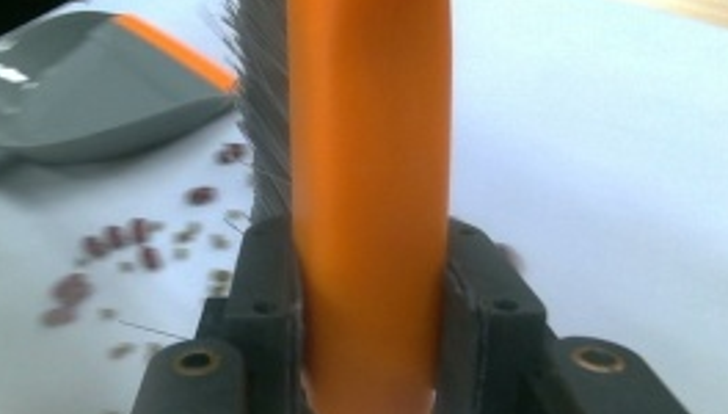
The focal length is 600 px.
Is the grey dustpan at (73,92) nearer the camera than the spot at (536,200), or is it the reverse?
the spot at (536,200)

Determine the distance from the grey dustpan at (73,92) to the spot at (221,114). Use mm.
121 millimetres

Identify the one closer to the camera: the spot at (31,122) or the spot at (660,321).
the spot at (660,321)

What's the distance from my viewpoint to the spot at (169,120)? Use mm.
325 millimetres

The spot at (45,197) and the spot at (660,321): distance? Use mm.
304 millimetres

camera to the spot at (1,183) distance pls
Use mm.
334 millimetres

Kindly provide the distance between the spot at (1,183) and the spot at (31,122). Use mm.
54 millimetres

